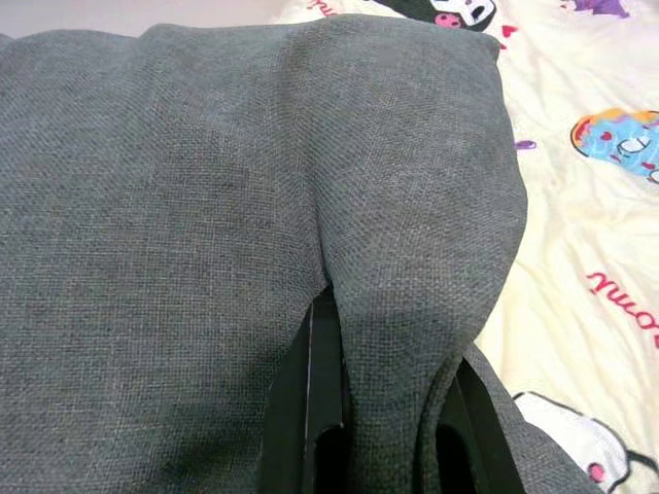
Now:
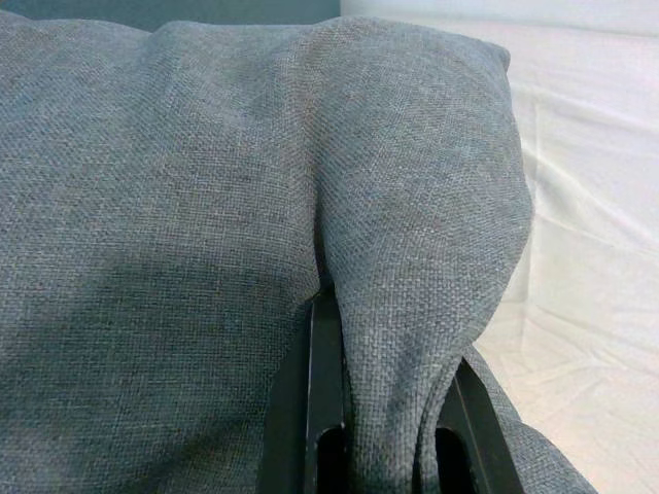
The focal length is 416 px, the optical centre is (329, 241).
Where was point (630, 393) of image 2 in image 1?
[634, 340]
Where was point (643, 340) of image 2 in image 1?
[645, 283]
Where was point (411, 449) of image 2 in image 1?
moved
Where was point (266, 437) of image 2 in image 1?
on the gripper
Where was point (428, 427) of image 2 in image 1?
moved
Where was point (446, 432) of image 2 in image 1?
on the gripper
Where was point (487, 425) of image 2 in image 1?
on the gripper
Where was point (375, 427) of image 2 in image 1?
moved
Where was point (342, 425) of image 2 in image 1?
on the gripper
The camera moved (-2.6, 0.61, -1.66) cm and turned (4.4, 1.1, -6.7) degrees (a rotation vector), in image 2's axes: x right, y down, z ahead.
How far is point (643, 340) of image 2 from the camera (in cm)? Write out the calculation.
Match in image 1: (645, 283)
Lens distortion: small
Without the rotation = (645, 283) rotated by (-4.4, -1.1, 6.7) degrees = (628, 351)
Shift in x = 628 - 643 = -15 px
Pixels from centre = 628 - 329 = 299 px
Depth = (focal length * move right - pixels from centre * move ahead) / shift = (416 * (-2.6) - 299 * (-1.66)) / (-15) = (-1081.6 - (-496.34)) / (-15) = -585.26 / (-15) = 39.0 cm
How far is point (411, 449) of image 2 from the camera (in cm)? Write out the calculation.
Match in image 1: it moved, so can't triangulate
Depth ~ 6.1 cm
